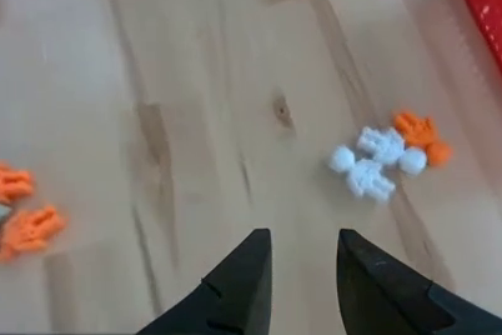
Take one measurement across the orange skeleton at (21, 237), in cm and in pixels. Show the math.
Real size: about 1.7 cm
Edge pixels: (13, 215), (26, 251)
Size in pixels = sqrt((26 - 13)^2 + (251 - 215)^2) = 38 px
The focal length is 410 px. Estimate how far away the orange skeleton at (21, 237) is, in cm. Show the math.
Distance from the camera = focal length * real size / size in pixels = 410 * 1.7 / 38 = 18.3 cm
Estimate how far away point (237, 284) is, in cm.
7.4
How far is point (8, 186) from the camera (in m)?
0.18
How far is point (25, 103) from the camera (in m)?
0.20
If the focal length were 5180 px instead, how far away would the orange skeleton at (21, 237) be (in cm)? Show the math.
Distance from the camera = focal length * real size / size in pixels = 5180 * 1.7 / 38 = 231.7 cm
